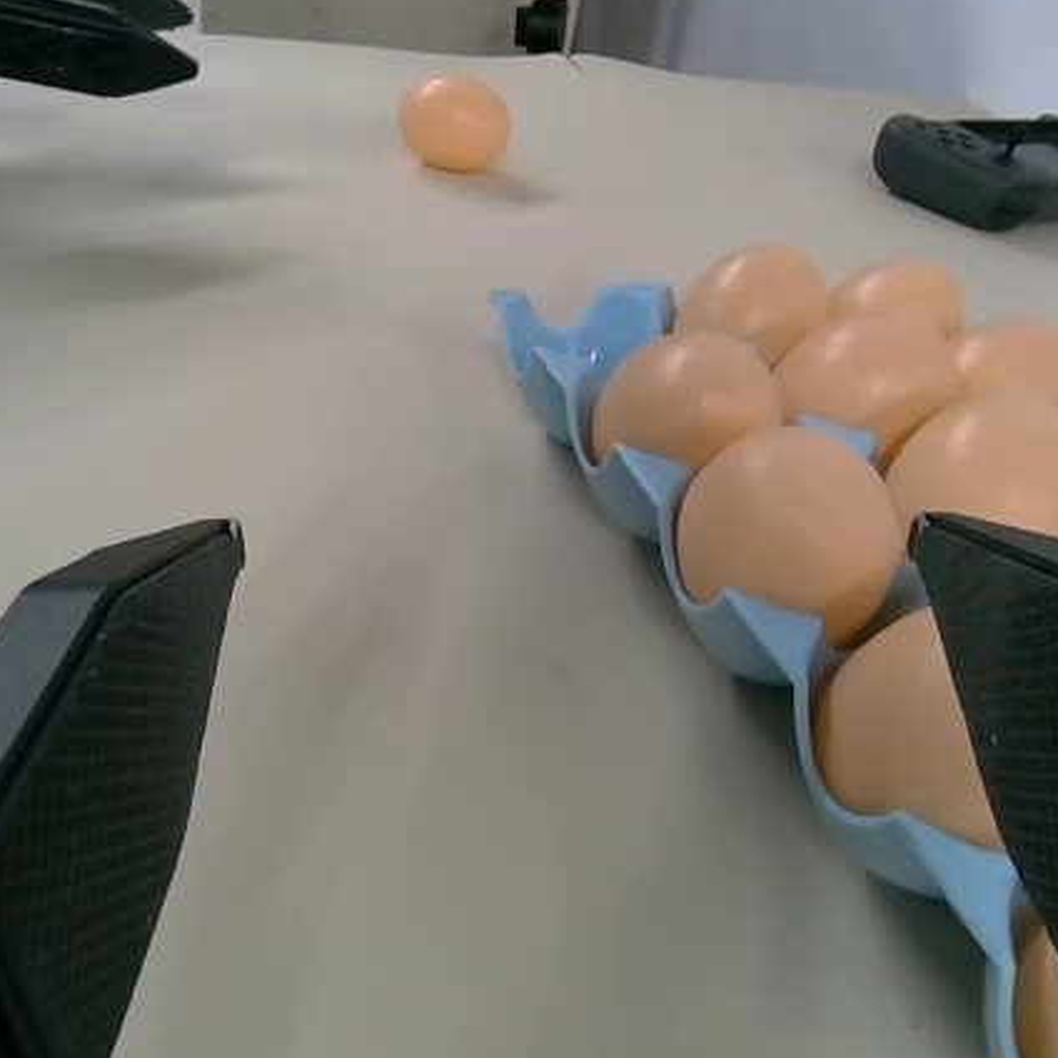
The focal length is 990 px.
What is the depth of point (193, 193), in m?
0.386
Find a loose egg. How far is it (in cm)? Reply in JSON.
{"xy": [452, 118], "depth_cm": 43.5}
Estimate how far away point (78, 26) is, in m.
0.307
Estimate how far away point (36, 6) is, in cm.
30.1
